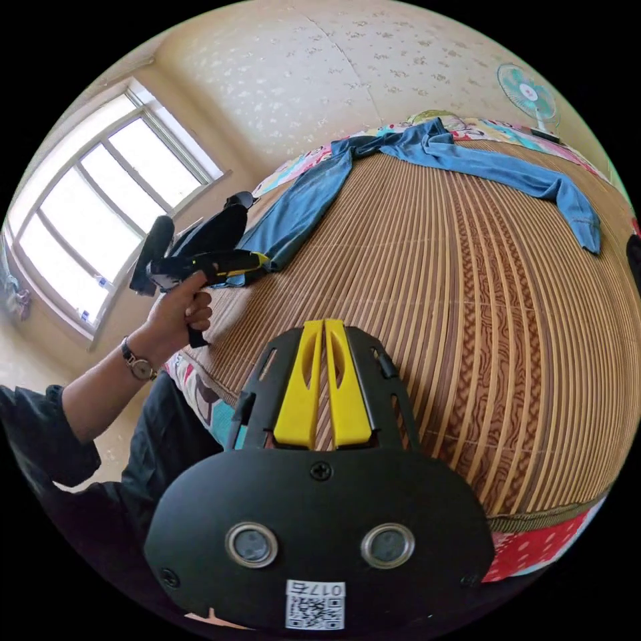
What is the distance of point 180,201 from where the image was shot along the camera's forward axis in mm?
1211

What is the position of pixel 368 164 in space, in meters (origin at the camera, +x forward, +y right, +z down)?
(0.397, 0.136, -0.456)

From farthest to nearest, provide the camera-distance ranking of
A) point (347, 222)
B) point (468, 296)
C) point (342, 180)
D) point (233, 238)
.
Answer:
point (233, 238) → point (342, 180) → point (347, 222) → point (468, 296)

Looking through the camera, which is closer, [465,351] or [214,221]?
[465,351]

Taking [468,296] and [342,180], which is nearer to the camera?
[468,296]

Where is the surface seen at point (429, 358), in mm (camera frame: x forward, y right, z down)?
(115, 74, 22)

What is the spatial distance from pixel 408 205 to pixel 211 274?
0.298 metres

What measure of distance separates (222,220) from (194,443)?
23.51 inches

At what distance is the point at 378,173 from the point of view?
1.115 feet

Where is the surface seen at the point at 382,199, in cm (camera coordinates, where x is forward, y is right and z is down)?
(26.6, 10.5, -21.6)

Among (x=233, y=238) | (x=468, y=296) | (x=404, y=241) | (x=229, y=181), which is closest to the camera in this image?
(x=468, y=296)

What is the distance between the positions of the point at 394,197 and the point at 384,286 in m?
0.200

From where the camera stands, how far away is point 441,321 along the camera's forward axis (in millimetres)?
124

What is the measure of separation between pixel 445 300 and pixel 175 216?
1.834m

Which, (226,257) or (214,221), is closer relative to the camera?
(226,257)

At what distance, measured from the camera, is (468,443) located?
7.4 centimetres

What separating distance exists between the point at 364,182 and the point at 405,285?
1.100 ft

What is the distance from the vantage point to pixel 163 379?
385mm

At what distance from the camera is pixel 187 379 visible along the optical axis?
257 millimetres

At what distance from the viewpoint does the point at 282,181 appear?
31.47 inches

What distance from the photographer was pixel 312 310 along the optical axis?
199 millimetres

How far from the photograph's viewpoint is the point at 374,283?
0.587 feet

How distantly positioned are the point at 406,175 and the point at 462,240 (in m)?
0.259
